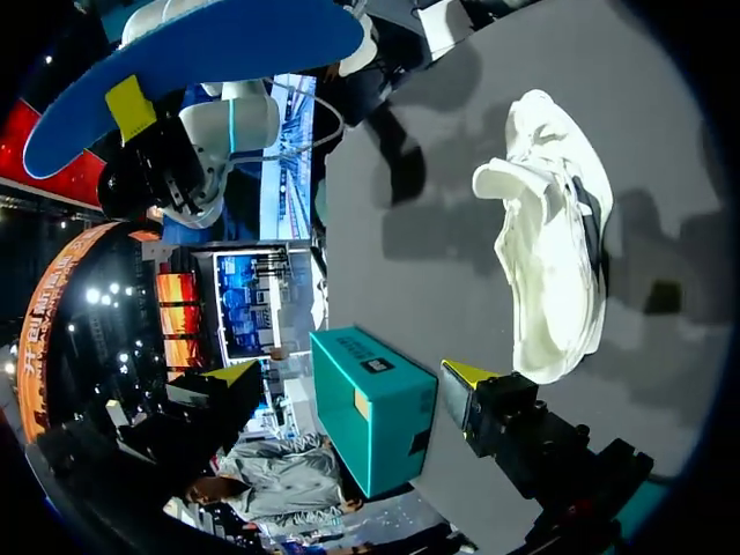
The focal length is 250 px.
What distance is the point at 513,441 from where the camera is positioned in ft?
0.150

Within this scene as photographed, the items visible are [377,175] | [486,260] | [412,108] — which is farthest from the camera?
[377,175]

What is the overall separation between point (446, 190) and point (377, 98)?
2.098 metres

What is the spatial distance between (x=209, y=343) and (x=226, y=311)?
95.3cm

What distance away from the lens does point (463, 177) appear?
0.332 metres

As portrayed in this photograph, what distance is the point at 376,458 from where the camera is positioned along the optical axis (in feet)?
1.174

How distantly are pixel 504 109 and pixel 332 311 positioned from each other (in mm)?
831

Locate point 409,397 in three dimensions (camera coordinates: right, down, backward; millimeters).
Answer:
(81, 206, -379)

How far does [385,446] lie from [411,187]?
0.493 metres

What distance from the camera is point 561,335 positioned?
14.6 cm

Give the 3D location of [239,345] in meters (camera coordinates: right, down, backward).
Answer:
(-2.898, 1.613, -5.131)

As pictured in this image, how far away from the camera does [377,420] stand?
0.351 meters

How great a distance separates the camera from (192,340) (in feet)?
15.222

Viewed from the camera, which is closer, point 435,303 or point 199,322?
point 435,303

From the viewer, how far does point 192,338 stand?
4647 millimetres

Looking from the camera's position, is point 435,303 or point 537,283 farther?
point 435,303

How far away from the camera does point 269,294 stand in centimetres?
539.7

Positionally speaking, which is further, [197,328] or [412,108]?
[197,328]

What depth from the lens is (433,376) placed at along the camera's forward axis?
1.364 ft

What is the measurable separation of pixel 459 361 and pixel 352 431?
45.0 cm

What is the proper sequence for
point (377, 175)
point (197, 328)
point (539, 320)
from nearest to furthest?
point (539, 320) → point (377, 175) → point (197, 328)

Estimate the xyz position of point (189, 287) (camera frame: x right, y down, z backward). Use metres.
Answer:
(-3.988, 0.238, -4.615)

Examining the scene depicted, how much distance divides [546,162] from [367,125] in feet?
1.829
